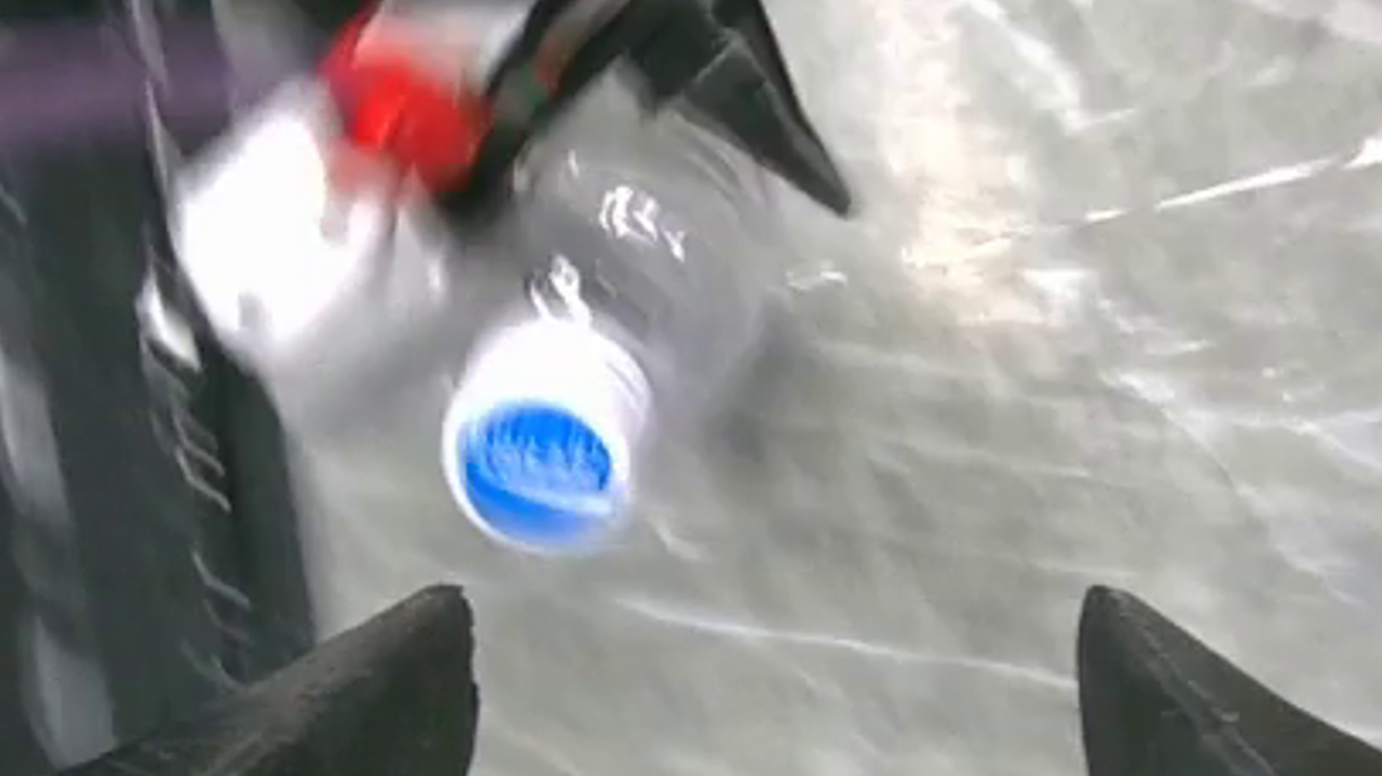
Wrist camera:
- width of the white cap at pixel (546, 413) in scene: 2.9 centimetres
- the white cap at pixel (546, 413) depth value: 20.5 centimetres
